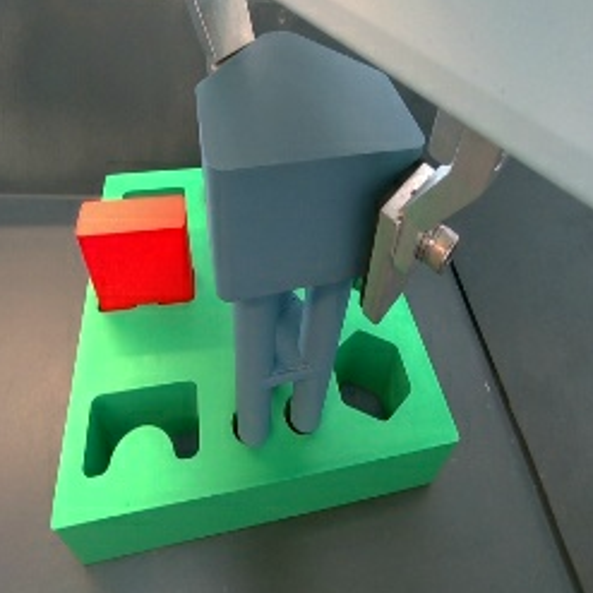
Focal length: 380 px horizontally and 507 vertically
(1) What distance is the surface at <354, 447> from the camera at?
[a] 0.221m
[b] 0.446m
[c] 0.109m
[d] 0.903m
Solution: [a] 0.221m
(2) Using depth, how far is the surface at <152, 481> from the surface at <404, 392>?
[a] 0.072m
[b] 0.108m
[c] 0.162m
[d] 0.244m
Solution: [c] 0.162m
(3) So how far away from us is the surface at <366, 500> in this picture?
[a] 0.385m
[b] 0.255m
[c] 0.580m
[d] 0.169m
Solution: [b] 0.255m
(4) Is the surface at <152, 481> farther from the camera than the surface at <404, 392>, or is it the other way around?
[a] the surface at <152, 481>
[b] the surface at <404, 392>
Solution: [b] the surface at <404, 392>
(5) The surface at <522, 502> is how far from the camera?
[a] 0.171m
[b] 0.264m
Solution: [b] 0.264m
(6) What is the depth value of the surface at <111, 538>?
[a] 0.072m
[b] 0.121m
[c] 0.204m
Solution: [c] 0.204m
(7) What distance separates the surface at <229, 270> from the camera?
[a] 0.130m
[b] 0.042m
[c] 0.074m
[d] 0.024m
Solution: [a] 0.130m
